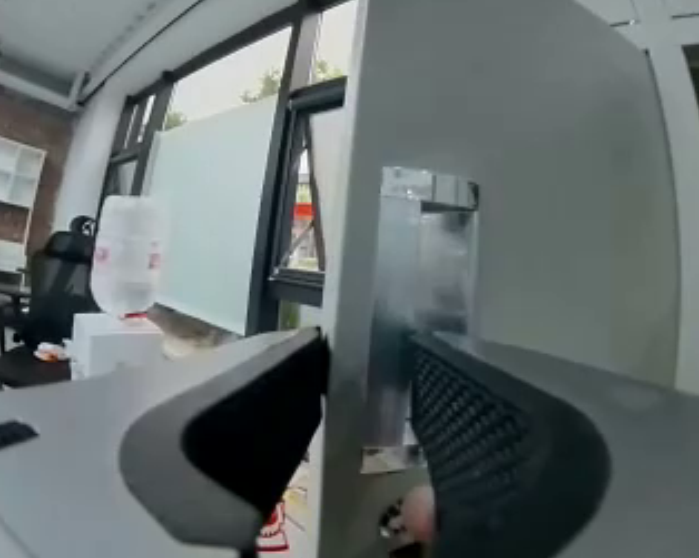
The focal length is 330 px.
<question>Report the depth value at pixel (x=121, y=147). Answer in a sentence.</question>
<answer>The depth is 3.03 m.</answer>
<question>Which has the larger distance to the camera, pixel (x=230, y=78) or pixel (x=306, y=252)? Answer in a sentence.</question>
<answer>That would be pixel (x=230, y=78).</answer>
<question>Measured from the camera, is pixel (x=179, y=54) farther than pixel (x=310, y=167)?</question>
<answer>Yes</answer>
